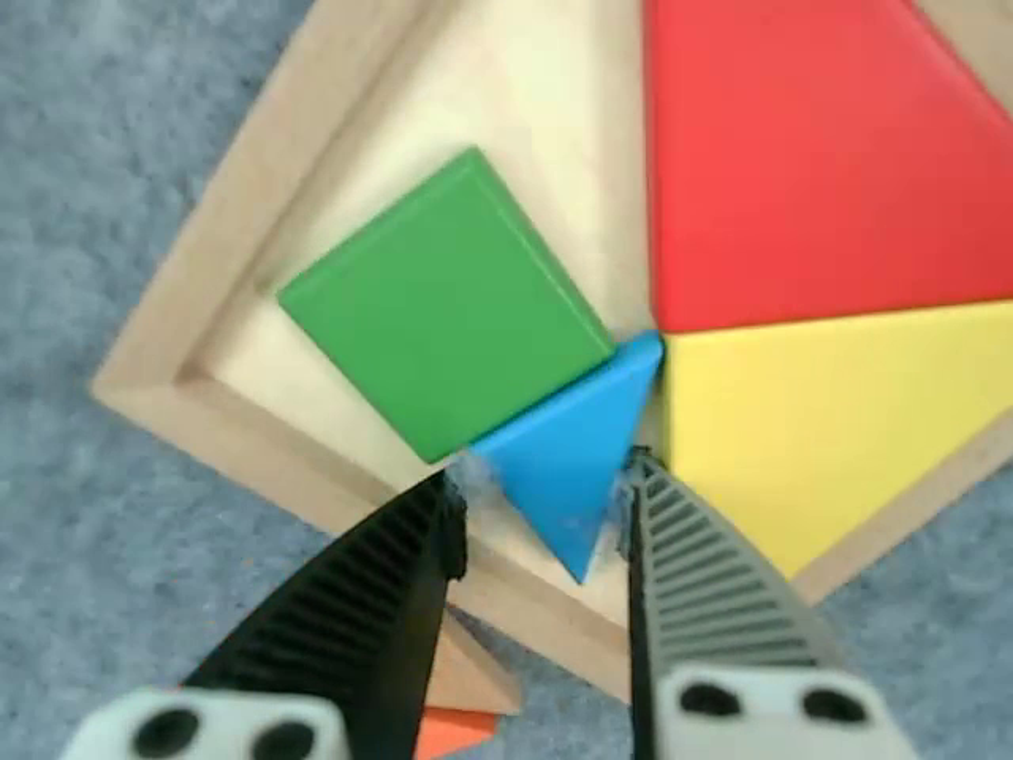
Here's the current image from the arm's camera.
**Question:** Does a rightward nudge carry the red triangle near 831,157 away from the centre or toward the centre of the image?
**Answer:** away from the centre

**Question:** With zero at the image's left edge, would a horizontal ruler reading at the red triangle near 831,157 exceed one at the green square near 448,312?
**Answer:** yes

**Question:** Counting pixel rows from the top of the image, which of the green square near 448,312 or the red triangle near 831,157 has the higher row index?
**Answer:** the green square

